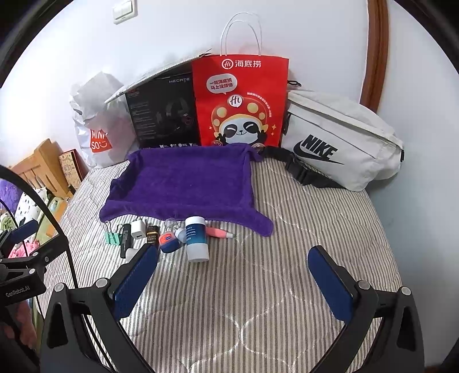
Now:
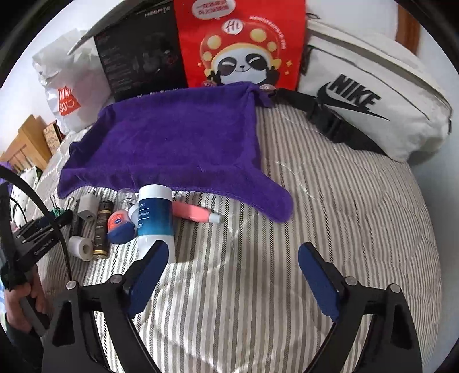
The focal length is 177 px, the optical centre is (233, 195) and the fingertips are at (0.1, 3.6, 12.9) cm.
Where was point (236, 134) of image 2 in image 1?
[238, 183]
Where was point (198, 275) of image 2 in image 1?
[221, 267]
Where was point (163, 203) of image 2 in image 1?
[202, 227]
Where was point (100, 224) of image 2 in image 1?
[150, 240]
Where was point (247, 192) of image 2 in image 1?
[247, 221]
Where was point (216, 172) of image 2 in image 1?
[230, 210]
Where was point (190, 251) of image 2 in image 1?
[216, 254]
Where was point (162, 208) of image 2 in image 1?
[202, 229]
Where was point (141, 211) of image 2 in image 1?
[189, 231]
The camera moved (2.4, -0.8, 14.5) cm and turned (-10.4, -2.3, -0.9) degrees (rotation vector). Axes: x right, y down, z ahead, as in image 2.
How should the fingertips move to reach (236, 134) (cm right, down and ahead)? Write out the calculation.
Same point in image 1: (238, 183)
Lens distortion: too large to triangulate
Depth by eye ≈ 25.3 cm
Right of the camera ≈ 0.4 cm
Down from the camera ≈ -9.1 cm
From the fingertips = (right, down, depth) - fingertips = (0.4, -9.1, 25.3) - (0.1, 3.6, 12.9) = (0.3, -12.7, 12.4) cm
Would the fingertips close on that exact spot? no
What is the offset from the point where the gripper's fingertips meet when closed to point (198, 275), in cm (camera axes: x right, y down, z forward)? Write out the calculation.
Same point in image 1: (221, 267)
Lens distortion: small
With the camera's turn undone = (221, 267) rotated by (10.4, 2.3, 0.9) degrees = (228, 232)
Shift in y = 232 - 275 = -43 px
Pixels from centre = 232 - 195 = 37 px
Depth = (focal length · move down - pixels from centre · move ahead) / shift = (177 · (-0.8) - 37 · 14.5) / (-43) = (-141.6 - 536.5) / (-43) = -678.1 / (-43) = 15.8 cm
Right of the camera ≈ -3.4 cm
Down from the camera ≈ 7.9 cm
From the fingertips = (right, down, depth) - fingertips = (-3.4, 7.9, 15.8) - (0.1, 3.6, 12.9) = (-3.5, 4.3, 2.9) cm
Would the fingertips close on that exact spot? no
